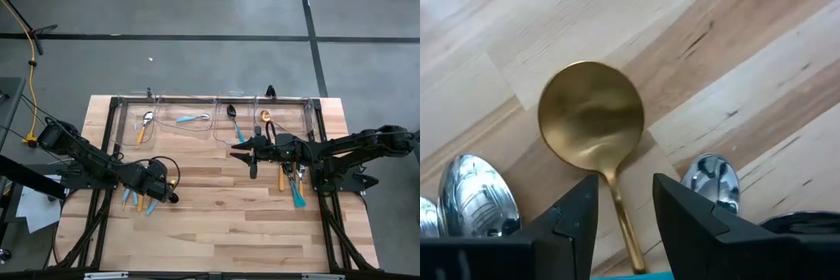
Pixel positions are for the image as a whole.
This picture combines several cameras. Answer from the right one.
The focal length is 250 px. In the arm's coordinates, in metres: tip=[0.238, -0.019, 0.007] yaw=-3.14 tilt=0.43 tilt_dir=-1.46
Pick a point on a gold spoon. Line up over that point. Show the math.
Gold spoon: at (592, 116)
Where the gripper would land: (626, 181)
Gap right in the image ~ -0.017 m
Gap up in the image ~ 0.032 m
Image right, in the arm's axes = (cos(yaw), sin(yaw)) = (cos(-3.14), sin(-3.14)) = (-1.000, -0.002)
Image up, in the arm's axes = (-sin(yaw), cos(yaw)) = (0.002, -1.000)
Move = gap right * image right + gap up * image up = -0.017 * (-1.000, -0.002) + 0.032 * (0.002, -1.000) = (0.017, -0.032) m
Target = tip + move = (0.238, -0.019) + (0.017, -0.032) = (0.255, -0.051) m
Length of the move = sqrt(0.017**2 + (-0.032)**2) = 0.036 m
Already lined up (within 0.02 m)? 0.036 >= 0.02, so no
